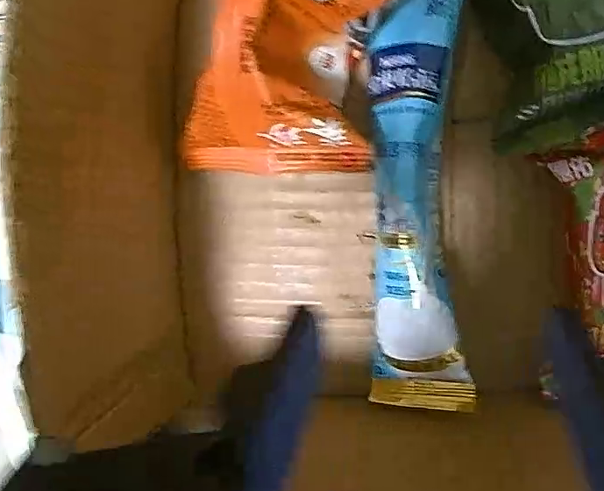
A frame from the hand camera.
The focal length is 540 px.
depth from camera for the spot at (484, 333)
215 millimeters

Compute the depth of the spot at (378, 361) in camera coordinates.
209 millimeters

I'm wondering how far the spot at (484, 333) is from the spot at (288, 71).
131 millimeters

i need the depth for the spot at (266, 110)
173 millimeters

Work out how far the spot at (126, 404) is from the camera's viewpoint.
186 millimeters

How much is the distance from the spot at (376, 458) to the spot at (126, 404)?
92 millimeters

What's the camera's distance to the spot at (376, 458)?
183 millimeters

